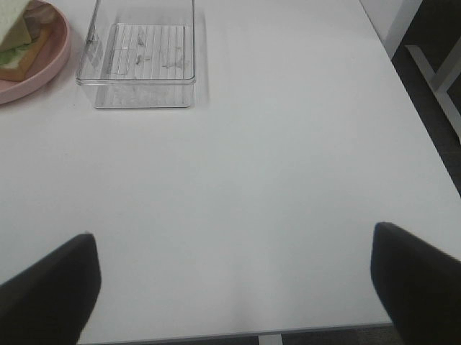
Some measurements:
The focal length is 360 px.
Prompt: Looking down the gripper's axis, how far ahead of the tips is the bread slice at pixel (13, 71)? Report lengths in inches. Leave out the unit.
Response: 13.8

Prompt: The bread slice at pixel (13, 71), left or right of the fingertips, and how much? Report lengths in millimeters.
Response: 254 left

